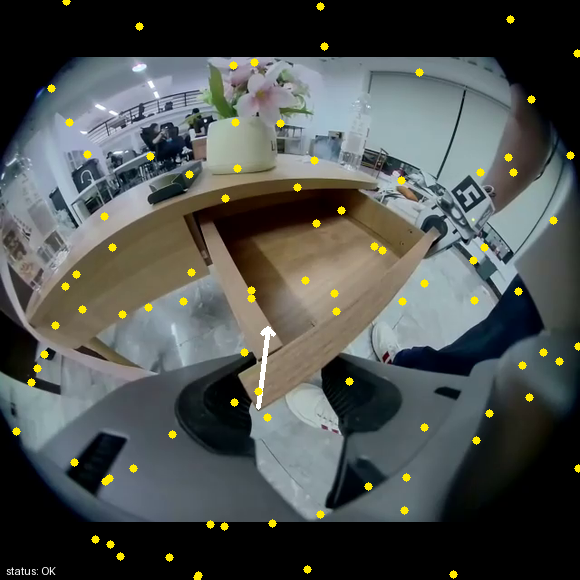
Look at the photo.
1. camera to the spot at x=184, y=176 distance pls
Around 11.1 centimeters.
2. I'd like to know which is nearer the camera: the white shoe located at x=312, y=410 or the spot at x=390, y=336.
The white shoe located at x=312, y=410 is nearer the lens.
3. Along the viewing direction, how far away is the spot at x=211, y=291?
Looks like 59.9 centimeters.
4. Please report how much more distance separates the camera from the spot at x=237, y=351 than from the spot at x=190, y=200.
34.8 centimeters.
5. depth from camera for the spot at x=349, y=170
28.9 centimeters.
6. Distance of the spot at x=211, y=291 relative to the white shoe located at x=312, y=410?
It's about 61.7 centimeters.
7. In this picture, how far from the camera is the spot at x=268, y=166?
Looks like 17.0 centimeters.
